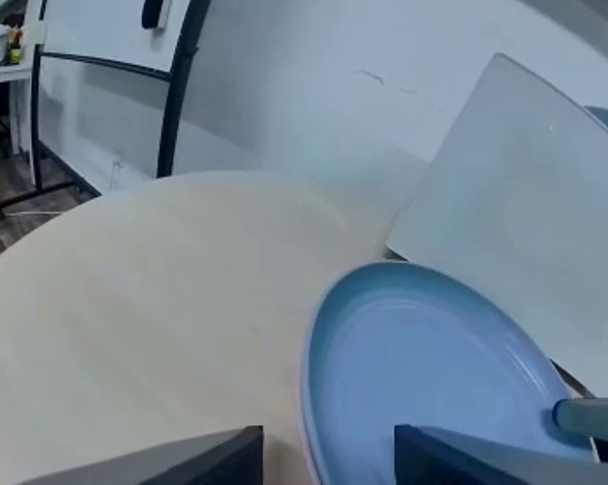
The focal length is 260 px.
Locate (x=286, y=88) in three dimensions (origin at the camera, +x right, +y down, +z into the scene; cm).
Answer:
(-5.4, -43.7, 72.8)

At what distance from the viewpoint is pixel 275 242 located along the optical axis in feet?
0.859

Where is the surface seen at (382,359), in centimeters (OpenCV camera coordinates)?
(4.3, 6.3, 12.9)

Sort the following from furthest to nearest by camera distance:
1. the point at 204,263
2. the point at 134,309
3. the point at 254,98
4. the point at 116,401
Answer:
1. the point at 254,98
2. the point at 204,263
3. the point at 134,309
4. the point at 116,401

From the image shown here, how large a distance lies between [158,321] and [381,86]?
69.1cm

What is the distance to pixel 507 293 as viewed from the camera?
24.3 cm

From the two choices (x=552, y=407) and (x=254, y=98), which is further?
(x=254, y=98)

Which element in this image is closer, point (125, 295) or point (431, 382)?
point (431, 382)

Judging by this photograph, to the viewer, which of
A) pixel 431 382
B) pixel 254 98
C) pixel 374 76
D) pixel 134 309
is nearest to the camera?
pixel 431 382

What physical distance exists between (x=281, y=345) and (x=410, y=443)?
0.109m

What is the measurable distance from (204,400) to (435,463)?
0.111 metres

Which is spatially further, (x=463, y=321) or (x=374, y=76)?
(x=374, y=76)

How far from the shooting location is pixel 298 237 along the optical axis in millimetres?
286

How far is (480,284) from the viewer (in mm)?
256

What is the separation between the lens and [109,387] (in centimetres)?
10.3

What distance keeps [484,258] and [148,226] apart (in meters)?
0.331

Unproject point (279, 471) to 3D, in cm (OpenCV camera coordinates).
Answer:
(-1.5, 11.2, 10.0)

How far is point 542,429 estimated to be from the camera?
11.0 cm

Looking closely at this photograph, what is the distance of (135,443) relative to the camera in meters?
0.086

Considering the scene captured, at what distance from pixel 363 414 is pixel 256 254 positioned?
6.37 inches

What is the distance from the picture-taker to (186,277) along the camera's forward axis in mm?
184

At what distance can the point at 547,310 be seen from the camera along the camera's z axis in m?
0.222

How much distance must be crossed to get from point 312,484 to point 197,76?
1.103 m
